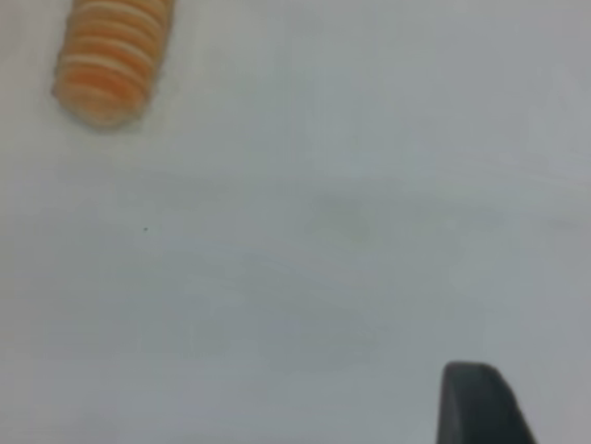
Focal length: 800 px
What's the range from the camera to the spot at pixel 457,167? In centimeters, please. 53.1cm from the camera.
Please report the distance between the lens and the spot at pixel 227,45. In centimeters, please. Close to 56.3cm.
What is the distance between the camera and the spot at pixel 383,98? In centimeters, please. 55.4cm, roughly.
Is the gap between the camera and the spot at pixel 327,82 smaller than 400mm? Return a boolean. False
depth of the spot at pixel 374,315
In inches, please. About 18.5in from the camera.
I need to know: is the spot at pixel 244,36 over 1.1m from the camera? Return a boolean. False
